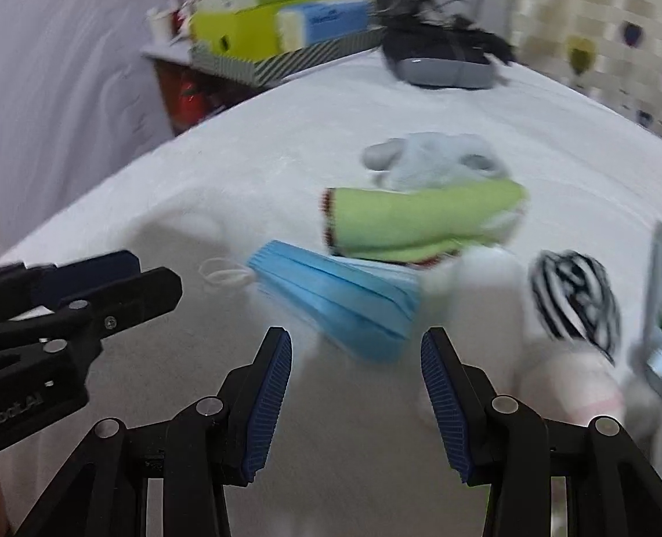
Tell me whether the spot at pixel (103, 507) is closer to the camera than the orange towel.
No orange towel visible.

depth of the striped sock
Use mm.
Approx. 156 millimeters.

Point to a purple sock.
Not in this picture.

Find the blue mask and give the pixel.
(337, 299)

